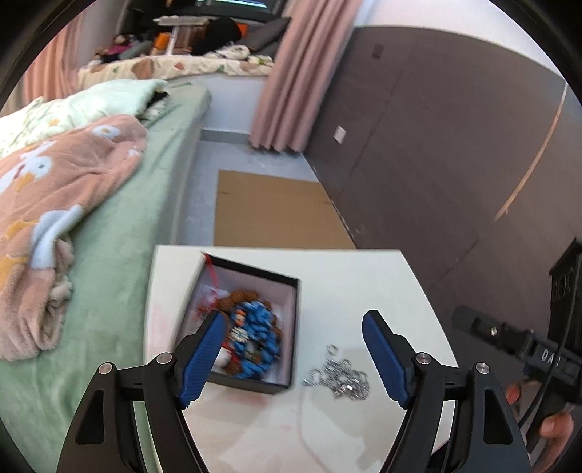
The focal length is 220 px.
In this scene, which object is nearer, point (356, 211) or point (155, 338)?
point (155, 338)

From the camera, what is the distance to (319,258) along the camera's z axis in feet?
1.14

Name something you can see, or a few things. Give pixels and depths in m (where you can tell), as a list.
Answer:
- black box (285, 330): 0.222 m
- pink duck-print blanket (62, 204)
- green sheet (146, 226): 0.293 m

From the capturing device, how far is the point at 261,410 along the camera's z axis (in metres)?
0.18

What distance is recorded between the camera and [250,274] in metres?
0.23

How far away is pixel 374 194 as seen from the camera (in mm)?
971

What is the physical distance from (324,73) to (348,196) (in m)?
0.87

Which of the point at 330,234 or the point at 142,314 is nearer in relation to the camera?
the point at 142,314

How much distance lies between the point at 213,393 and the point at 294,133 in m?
1.64

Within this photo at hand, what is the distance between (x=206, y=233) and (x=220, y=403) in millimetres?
799

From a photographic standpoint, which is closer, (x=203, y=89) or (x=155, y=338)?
(x=155, y=338)

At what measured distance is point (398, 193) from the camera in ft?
2.73

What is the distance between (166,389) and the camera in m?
0.05

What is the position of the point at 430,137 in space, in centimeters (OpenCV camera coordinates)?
(51.9, -43.9, 64.7)

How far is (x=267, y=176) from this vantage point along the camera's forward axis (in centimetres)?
130.9

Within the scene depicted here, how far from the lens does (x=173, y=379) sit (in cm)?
6.2

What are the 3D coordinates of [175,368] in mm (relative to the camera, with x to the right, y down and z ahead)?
(-42, 41, 65)

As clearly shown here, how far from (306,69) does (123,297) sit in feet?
4.88
